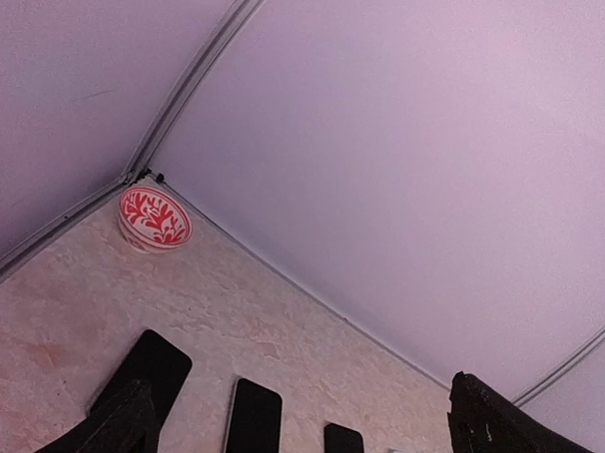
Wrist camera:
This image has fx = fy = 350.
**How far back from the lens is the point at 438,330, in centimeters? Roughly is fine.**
76 centimeters

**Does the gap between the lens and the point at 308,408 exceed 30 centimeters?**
yes

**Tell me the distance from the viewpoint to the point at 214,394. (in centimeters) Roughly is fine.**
38 centimeters

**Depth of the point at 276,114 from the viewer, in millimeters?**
587 millimeters

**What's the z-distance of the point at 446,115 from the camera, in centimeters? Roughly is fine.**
56 centimeters

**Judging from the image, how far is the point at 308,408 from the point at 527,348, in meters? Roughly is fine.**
0.67 meters

